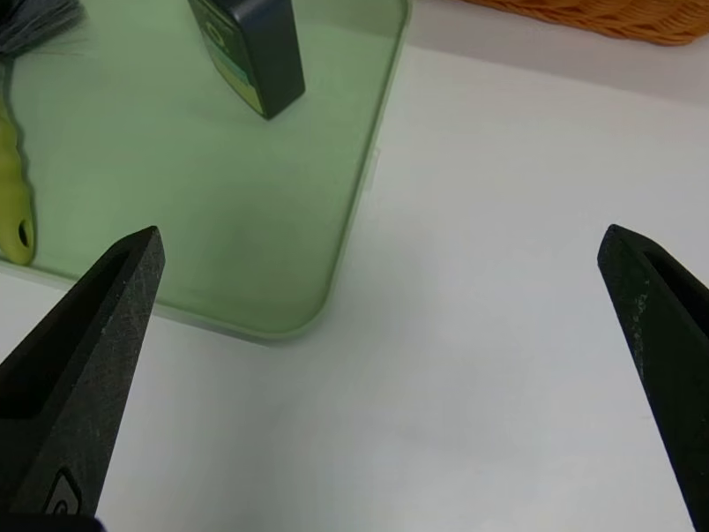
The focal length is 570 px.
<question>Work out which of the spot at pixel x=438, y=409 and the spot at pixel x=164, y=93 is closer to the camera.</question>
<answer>spot at pixel x=438, y=409</answer>
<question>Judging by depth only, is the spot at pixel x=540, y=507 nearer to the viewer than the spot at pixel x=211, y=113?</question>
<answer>yes</answer>
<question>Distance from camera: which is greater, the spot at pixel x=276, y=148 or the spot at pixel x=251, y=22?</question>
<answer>spot at pixel x=276, y=148</answer>
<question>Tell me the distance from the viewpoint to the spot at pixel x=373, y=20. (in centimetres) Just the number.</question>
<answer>40.0</answer>
